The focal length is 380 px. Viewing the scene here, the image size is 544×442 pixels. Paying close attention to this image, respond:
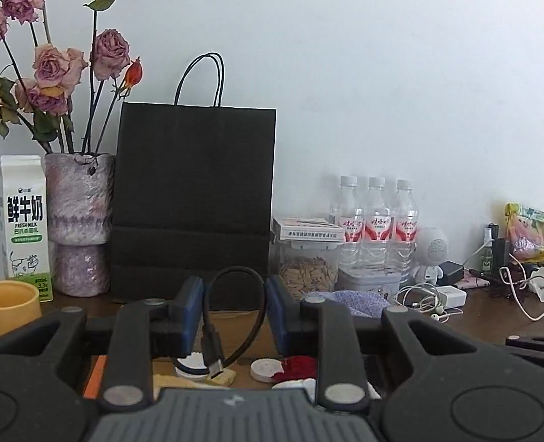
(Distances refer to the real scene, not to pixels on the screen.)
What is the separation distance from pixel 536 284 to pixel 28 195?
0.984 m

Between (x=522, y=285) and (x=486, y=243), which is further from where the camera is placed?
(x=486, y=243)

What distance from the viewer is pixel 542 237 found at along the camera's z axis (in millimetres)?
824

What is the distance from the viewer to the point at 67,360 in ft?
0.232

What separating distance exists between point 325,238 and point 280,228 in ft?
0.227

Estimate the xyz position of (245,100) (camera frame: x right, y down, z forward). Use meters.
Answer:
(-0.047, -0.224, 0.681)

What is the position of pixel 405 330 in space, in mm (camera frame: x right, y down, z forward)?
(34, 28, 90)

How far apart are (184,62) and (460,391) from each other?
2.300ft

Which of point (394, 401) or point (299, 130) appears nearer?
point (394, 401)

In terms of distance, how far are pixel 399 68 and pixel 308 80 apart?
0.688 feet

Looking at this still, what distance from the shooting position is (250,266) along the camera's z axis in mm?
608

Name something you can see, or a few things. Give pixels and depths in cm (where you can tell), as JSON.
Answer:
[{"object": "milk carton", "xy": [24, 218], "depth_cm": 48.1}, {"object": "white wall", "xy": [339, 6], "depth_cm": 68.3}, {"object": "black cable", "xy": [233, 310]}, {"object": "yellow mug", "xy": [2, 305]}, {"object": "white disc", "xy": [265, 369], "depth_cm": 40.6}, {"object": "black paper bag", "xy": [195, 198], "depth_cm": 58.3}]

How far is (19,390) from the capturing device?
53mm

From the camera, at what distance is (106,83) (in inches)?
24.28

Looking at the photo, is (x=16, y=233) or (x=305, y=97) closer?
(x=16, y=233)

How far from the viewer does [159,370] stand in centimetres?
39.3

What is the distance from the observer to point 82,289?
571mm

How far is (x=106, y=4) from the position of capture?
381 millimetres
